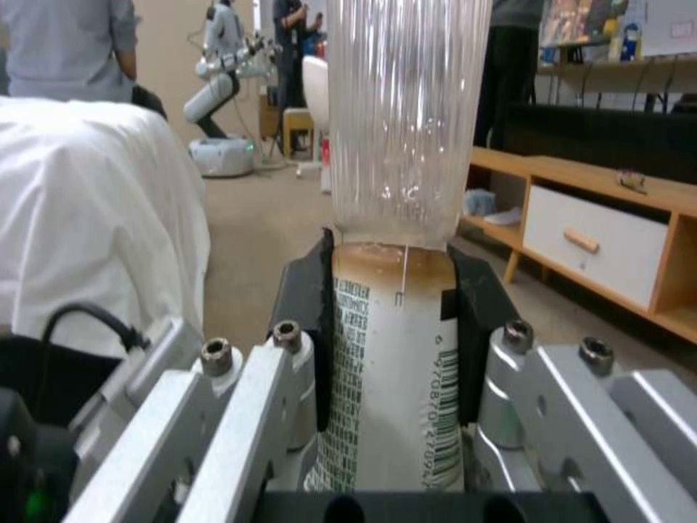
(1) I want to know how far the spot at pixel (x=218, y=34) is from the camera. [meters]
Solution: approximately 2.651 m
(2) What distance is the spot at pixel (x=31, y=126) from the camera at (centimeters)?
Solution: approximately 47.4 cm
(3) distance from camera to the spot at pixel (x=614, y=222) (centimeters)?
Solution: approximately 104.8 cm
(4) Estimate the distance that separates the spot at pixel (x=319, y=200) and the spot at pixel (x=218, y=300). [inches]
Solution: approximately 49.6 in
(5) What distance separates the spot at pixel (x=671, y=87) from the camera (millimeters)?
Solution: approximately 1991 mm
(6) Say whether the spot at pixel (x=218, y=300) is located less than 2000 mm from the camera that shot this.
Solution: yes
